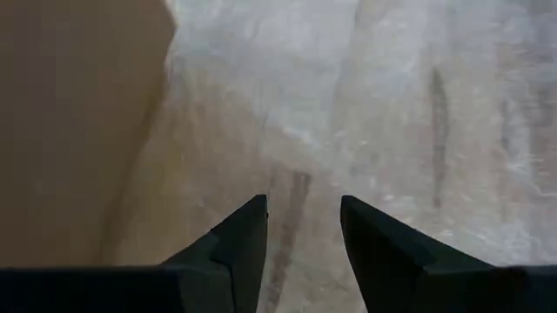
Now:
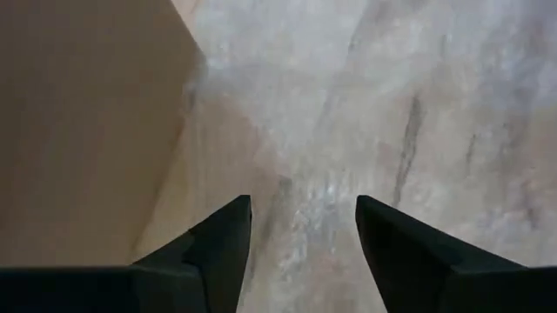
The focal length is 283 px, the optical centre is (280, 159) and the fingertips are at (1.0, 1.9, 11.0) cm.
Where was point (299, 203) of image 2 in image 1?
[323, 197]
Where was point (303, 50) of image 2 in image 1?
[303, 31]
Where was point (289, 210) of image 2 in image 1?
[311, 205]
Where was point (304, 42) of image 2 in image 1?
[302, 22]
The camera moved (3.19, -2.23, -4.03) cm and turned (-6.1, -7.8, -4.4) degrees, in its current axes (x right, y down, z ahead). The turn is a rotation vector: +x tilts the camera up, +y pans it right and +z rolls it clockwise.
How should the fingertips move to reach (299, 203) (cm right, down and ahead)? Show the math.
Match in image 1: (323, 197)
Lens distortion: small
Without the rotation = (323, 197) rotated by (6.1, 7.8, 4.4) degrees = (361, 172)
Parallax in x = 361 - 299 = 62 px
Pixels from centre = 361 - 280 = 81 px
Depth = (focal length * move right - pixels from centre * move ahead) / parallax = (283 * 3.19 - 81 * (-4.03)) / 62 = (902.77 - (-326.43)) / 62 = 1229.2 / 62 = 19.8 cm
Right of the camera = (x - centre x) * depth / focal length = (299 - 280) * 19.8 / 283 = 1.3 cm
Down from the camera = (y - centre y) * depth / focal length = (203 - 159) * 19.8 / 283 = 3.1 cm
From the fingertips = (right, down, depth) - fingertips = (1.3, 3.1, 19.8) - (1.0, 1.9, 11.0) = (0.3, 1.2, 8.8) cm
Between the fingers? no
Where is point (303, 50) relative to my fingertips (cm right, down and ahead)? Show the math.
Match in image 1: (303, 31)
Lens distortion: small
Without the rotation = (303, 31) rotated by (6.1, 7.8, 4.4) degrees = (357, -7)
Parallax in y = -7 - 50 = -57 px
Pixels from centre = -7 - 159 = -166 px
Depth = (focal length * move down - pixels from centre * move ahead) / parallax = (283 * (-2.23) - (-166) * (-4.03)) / (-57) = (-631.09 - 668.98) / (-57) = -1300.07 / (-57) = 22.8 cm
Right of the camera = (x - centre x) * depth / focal length = (303 - 280) * 22.8 / 283 = 1.9 cm
Down from the camera = (y - centre y) * depth / focal length = (50 - 159) * 22.8 / 283 = -8.8 cm
From the fingertips = (right, down, depth) - fingertips = (1.9, -8.8, 22.8) - (1.0, 1.9, 11.0) = (0.9, -10.7, 11.8) cm
Between the fingers? no
